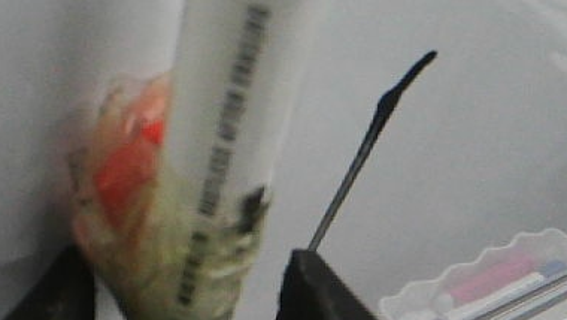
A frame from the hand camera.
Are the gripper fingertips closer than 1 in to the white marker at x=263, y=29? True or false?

false

